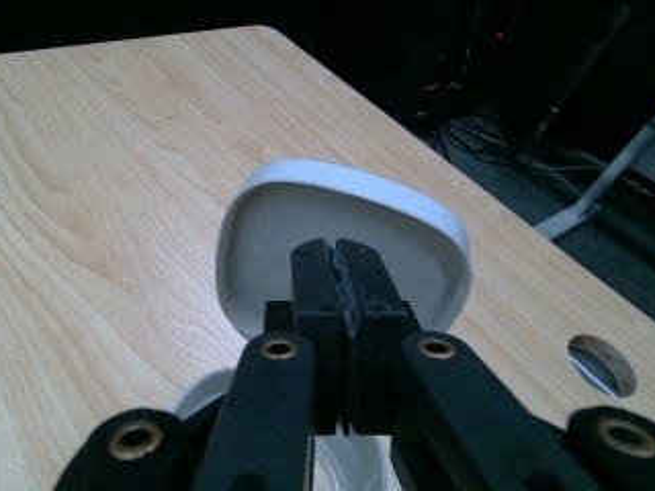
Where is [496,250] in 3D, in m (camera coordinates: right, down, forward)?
(0.146, 0.004, 0.399)

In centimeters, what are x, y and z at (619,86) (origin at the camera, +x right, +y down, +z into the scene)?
(108.7, -59.4, 174.1)

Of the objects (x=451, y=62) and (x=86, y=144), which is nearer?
(x=86, y=144)

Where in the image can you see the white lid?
[342,219]

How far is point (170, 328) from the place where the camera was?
27.0cm

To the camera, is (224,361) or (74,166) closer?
(224,361)

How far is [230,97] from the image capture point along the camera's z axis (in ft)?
1.502

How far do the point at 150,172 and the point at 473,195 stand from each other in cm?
30.1

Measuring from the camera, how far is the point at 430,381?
2.49 inches

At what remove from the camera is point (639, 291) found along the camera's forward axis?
146.7cm

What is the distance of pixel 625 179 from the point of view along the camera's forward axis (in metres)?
1.854

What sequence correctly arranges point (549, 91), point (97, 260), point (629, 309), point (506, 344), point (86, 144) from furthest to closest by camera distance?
1. point (549, 91)
2. point (629, 309)
3. point (86, 144)
4. point (506, 344)
5. point (97, 260)

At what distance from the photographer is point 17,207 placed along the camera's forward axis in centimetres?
29.9

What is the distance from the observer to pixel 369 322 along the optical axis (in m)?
0.076

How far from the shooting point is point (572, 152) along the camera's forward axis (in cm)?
192.9

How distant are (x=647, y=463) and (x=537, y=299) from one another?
13.56 inches

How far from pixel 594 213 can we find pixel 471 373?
1889mm

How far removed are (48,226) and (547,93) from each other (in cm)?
196.6
